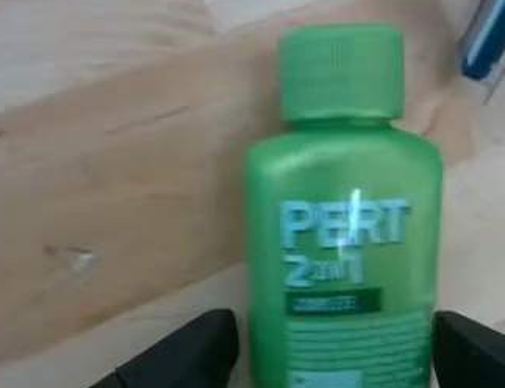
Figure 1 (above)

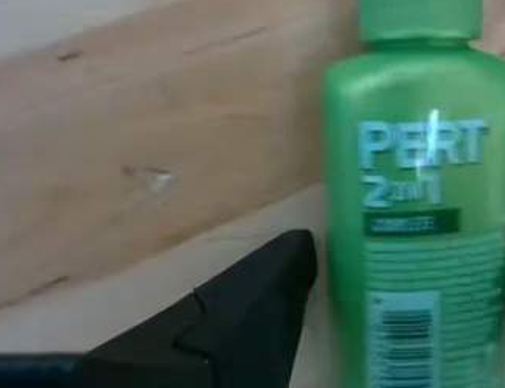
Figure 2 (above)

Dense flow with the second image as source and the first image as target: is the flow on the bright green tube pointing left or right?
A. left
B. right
A.
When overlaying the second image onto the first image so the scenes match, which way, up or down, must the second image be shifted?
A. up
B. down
B.
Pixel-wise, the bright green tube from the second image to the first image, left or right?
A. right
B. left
B.
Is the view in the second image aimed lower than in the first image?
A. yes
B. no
A.
